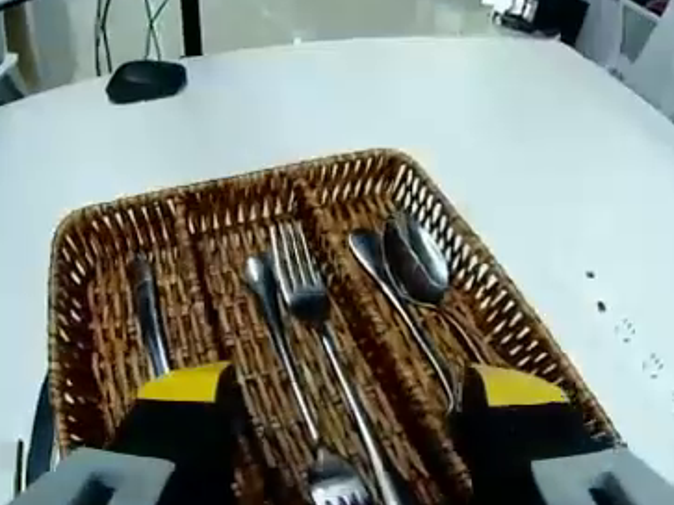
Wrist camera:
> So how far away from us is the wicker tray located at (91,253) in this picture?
23.3 centimeters
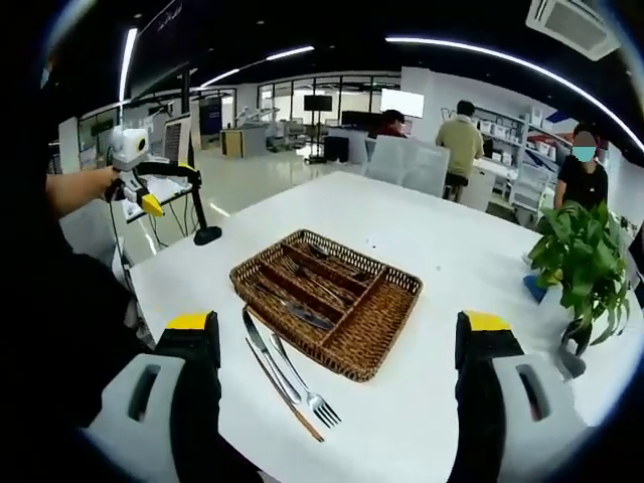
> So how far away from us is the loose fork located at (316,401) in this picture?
24.5 centimeters
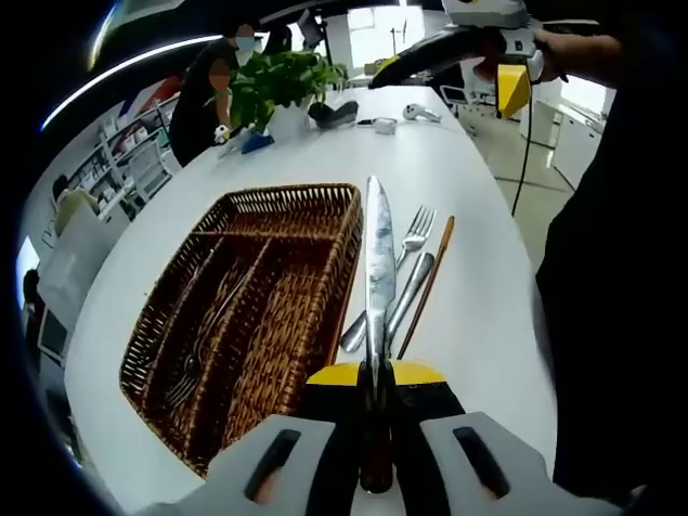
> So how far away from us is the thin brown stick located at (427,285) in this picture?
22.6 centimeters
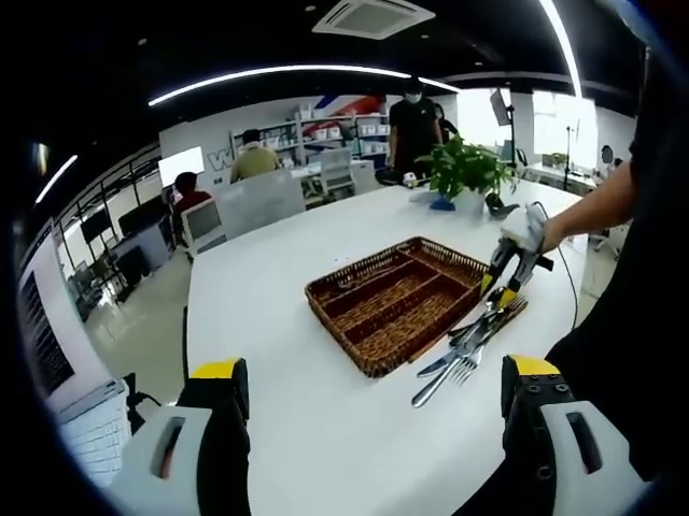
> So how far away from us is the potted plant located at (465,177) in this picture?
74.8 centimeters
